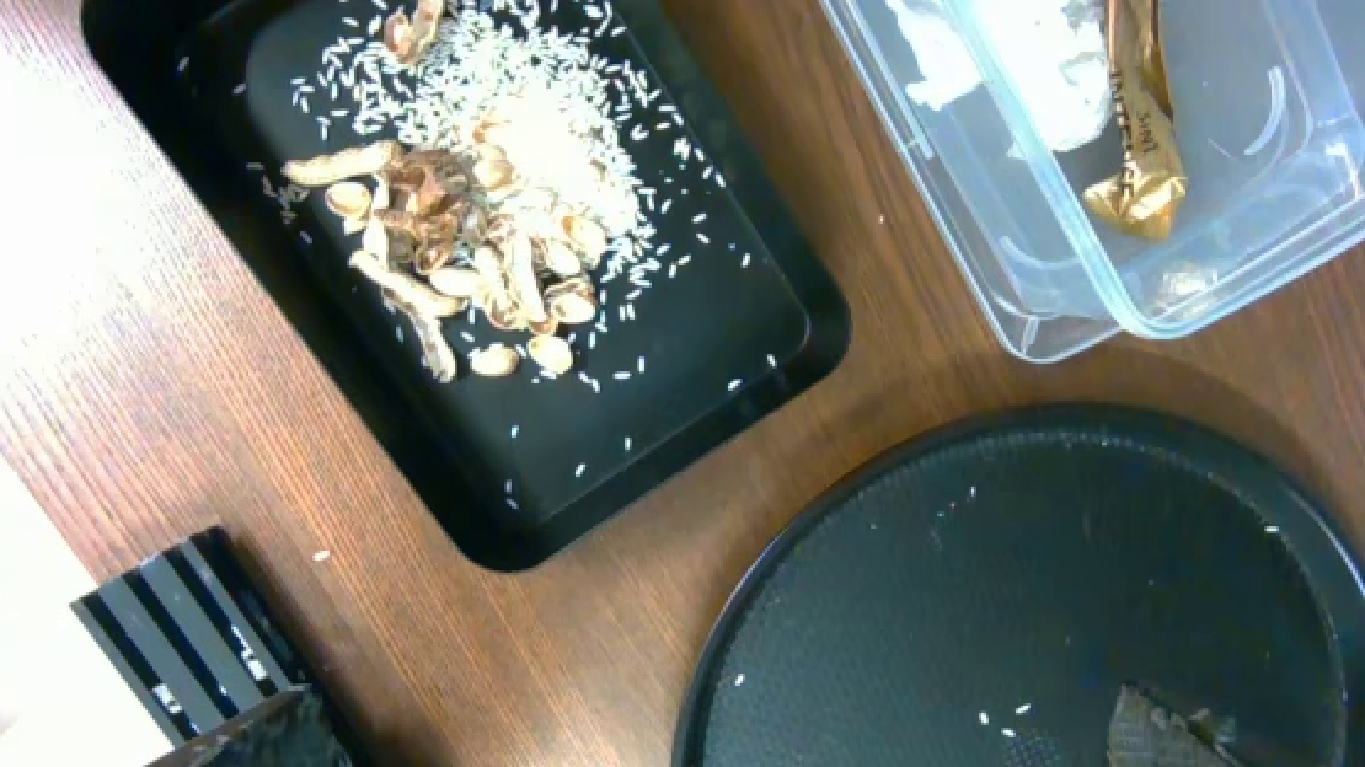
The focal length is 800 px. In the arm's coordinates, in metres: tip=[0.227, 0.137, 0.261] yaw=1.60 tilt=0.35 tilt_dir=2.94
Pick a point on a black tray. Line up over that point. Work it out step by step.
Black tray: pixel (739, 323)
Going straight down, the gripper lands at: (676, 449)
Gap right in the image ≈ 0.028 m
Gap up in the image ≈ 0.056 m
Image right, in the arm's axes = (cos(yaw), sin(yaw)) = (cos(1.60), sin(1.60)) = (-0.029, 1.000)
Image up, in the arm's axes = (-sin(yaw), cos(yaw)) = (-1.000, -0.029)
Move = gap right × image right + gap up × image up = 0.028 × (-0.029, 1.000) + 0.056 × (-1.000, -0.029) = (-0.057, 0.026) m
Target = tip + move = (0.227, 0.137) + (-0.057, 0.026) = (0.170, 0.163) m
Length of the move = √((-0.057)² + 0.026²) = 0.063 m
Lined up before moving (within 0.02 m)? 0.063 ≥ 0.02, so no
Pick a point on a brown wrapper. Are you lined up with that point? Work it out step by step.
Brown wrapper: pixel (1137, 197)
Going straight down, the gripper lands at: (676, 449)
Gap right in the image ≈ 0.196 m
Gap up in the image ≈ 0.112 m
Image right, in the arm's axes = (cos(yaw), sin(yaw)) = (cos(1.60), sin(1.60)) = (-0.029, 1.000)
Image up, in the arm's axes = (-sin(yaw), cos(yaw)) = (-1.000, -0.029)
Move = gap right × image right + gap up × image up = 0.196 × (-0.029, 1.000) + 0.112 × (-1.000, -0.029) = (-0.118, 0.193) m
Target = tip + move = (0.227, 0.137) + (-0.118, 0.193) = (0.109, 0.330) m
Length of the move = √((-0.118)² + 0.193²) = 0.226 m
Lined up (within 0.02 m)? 0.226 ≥ 0.02, so no
